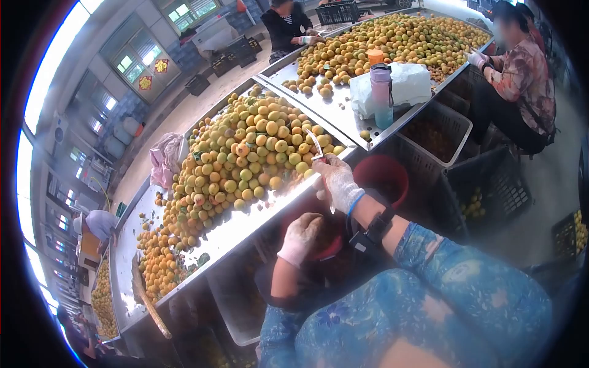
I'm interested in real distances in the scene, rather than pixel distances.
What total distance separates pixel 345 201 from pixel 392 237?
0.371 feet

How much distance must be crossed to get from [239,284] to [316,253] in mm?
420

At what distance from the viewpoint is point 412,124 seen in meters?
1.005

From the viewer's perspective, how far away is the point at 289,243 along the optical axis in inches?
14.33

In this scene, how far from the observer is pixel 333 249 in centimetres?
83.8

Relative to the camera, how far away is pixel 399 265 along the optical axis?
303mm

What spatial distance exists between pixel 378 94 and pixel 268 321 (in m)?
0.681

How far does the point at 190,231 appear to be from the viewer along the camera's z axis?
2.292 ft

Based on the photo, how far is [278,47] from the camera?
138.5cm

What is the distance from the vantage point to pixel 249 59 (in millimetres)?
2512

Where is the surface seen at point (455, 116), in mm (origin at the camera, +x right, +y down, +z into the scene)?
(787, -345, 739)

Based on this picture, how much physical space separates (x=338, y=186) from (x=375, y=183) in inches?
22.65

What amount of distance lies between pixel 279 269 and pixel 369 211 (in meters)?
0.203

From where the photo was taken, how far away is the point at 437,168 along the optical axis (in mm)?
698

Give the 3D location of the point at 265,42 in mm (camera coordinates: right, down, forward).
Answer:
(-786, -2589, 2781)

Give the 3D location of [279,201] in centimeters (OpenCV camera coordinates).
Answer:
(-9.8, 7.0, 65.9)

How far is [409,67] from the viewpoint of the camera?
1.736 ft
